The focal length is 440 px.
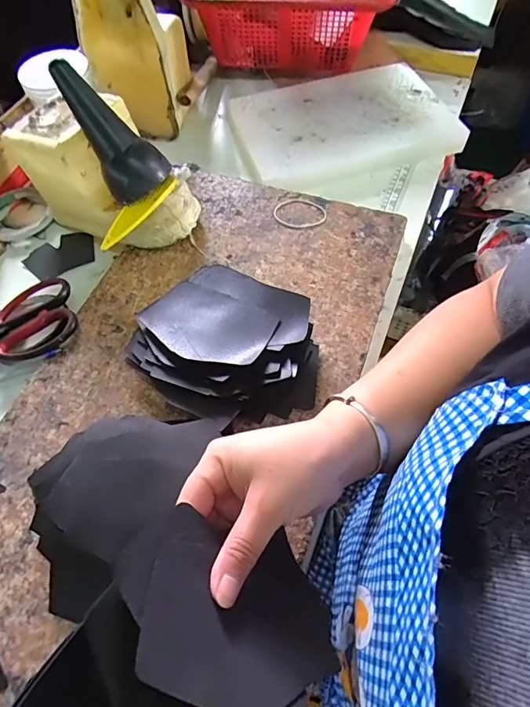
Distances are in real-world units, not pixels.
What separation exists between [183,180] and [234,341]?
0.668 ft

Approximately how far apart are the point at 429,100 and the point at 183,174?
400mm

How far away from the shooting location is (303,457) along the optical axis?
25.8 cm

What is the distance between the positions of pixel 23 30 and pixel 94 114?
1144 mm

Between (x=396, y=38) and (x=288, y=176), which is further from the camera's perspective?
(x=396, y=38)

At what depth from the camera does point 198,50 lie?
29.24 inches

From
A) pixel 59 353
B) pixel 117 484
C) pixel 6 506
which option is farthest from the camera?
pixel 59 353

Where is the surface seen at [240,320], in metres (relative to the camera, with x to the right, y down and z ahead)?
(-0.022, -0.030, 0.399)

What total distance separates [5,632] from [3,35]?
1.519 meters

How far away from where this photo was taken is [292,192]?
0.545 meters

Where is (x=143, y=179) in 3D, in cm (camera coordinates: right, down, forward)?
(-12.4, -17.9, 45.2)

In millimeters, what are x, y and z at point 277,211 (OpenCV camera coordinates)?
(16, -171, 530)

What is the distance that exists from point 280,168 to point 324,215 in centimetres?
10.3

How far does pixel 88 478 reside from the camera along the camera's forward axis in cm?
32.5

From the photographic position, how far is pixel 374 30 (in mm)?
701

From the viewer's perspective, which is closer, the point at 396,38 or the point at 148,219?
the point at 148,219

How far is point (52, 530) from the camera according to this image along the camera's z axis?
12.62 inches

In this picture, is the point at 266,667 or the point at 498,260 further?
the point at 498,260

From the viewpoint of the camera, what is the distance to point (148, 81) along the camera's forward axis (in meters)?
0.587

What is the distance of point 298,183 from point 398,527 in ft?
1.556

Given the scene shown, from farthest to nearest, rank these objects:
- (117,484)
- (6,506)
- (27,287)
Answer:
(27,287), (6,506), (117,484)

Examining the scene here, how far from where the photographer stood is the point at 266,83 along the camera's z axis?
713 mm

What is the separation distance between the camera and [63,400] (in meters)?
0.414
